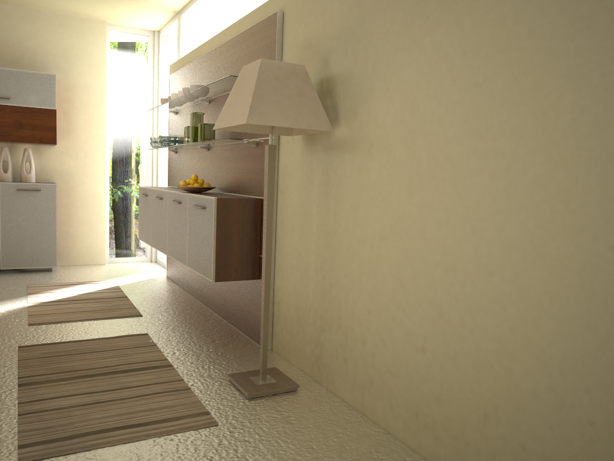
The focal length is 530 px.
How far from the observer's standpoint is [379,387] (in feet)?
8.46

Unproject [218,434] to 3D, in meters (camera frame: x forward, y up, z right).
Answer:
(2.45, -0.94, -0.41)

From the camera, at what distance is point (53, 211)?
6095 mm

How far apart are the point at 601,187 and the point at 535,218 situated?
0.81 ft

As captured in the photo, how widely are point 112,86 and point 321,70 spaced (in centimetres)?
454

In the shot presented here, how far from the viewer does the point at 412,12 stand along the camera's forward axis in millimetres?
2336

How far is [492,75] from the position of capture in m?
1.95

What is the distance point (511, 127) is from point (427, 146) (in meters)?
0.44

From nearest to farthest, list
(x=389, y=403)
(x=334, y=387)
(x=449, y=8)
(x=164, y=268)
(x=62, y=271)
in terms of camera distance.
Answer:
(x=449, y=8) < (x=389, y=403) < (x=334, y=387) < (x=62, y=271) < (x=164, y=268)

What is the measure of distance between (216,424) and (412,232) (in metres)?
1.29

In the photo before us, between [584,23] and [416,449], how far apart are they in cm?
179

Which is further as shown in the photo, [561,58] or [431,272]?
[431,272]

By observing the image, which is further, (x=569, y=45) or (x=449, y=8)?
(x=449, y=8)

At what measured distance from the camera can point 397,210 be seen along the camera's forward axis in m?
2.44

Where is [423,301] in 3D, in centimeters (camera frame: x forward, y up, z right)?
(229, -30, 50)

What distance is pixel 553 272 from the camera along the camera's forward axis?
174 cm

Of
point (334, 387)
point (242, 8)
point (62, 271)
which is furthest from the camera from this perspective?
point (62, 271)

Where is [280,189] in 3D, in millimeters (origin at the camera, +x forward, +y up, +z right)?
(3516, 272, -172)

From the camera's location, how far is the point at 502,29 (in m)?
1.91

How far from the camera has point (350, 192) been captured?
2787 mm

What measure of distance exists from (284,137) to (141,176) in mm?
4053

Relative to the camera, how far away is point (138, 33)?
6.75 m

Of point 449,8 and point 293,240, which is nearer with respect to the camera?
point 449,8
